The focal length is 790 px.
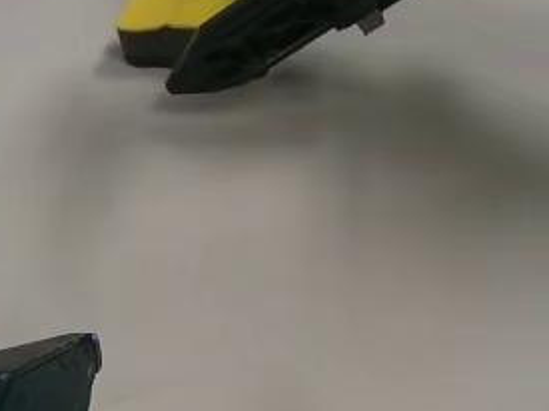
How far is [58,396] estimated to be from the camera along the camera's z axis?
0.287 feet

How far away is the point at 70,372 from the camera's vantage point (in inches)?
3.66

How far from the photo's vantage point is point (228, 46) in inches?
13.00

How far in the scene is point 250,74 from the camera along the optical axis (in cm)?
34.2

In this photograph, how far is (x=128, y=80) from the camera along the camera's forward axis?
1.287 feet
